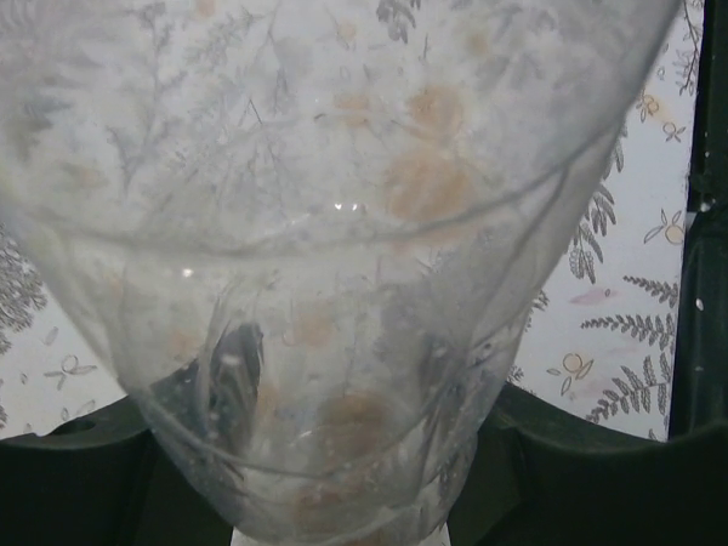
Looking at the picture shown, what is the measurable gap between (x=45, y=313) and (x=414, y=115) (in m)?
0.184

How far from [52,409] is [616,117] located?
0.274 meters

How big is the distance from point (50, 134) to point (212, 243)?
0.327ft

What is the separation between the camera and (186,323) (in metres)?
0.200

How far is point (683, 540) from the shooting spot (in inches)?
1.52

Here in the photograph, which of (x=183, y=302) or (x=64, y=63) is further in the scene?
(x=64, y=63)

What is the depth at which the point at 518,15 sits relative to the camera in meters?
0.240

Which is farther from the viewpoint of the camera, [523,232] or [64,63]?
[64,63]

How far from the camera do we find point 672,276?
0.654 feet

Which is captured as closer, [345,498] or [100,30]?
[345,498]

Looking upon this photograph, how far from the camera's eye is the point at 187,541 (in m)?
0.081

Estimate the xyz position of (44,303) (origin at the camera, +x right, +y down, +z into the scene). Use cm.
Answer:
(-13.7, 1.3, 19.6)

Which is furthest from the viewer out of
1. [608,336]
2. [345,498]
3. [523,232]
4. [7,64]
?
[7,64]

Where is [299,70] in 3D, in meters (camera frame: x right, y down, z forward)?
(-0.032, -0.098, 0.231)

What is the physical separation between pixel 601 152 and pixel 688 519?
0.692ft

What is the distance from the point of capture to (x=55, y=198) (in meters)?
0.219

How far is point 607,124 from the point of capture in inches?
8.72

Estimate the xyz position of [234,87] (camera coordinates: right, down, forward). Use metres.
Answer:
(-0.062, -0.089, 0.228)

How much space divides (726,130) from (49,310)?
0.311m

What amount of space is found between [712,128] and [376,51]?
0.523 feet

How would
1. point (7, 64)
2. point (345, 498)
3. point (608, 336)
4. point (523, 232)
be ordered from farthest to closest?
point (7, 64)
point (523, 232)
point (608, 336)
point (345, 498)

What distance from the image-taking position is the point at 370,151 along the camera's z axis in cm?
21.7

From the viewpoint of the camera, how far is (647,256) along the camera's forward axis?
0.662 ft
